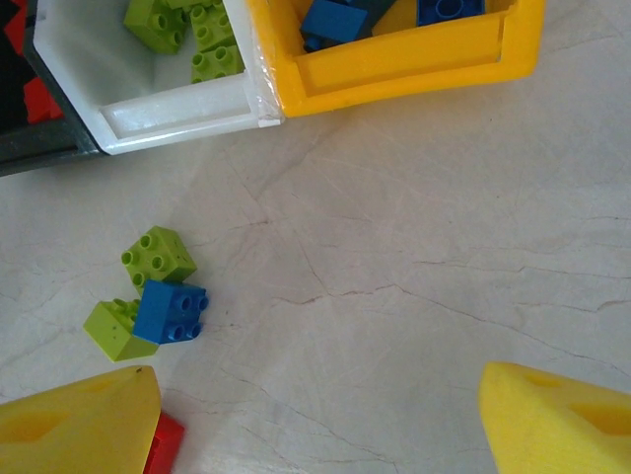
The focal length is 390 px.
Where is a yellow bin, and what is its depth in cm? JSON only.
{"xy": [487, 48], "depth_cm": 16.6}
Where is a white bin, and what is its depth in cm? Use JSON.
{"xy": [141, 118], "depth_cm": 22.3}
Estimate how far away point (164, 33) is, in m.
0.256
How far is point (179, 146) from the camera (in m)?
0.260
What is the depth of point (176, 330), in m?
0.214
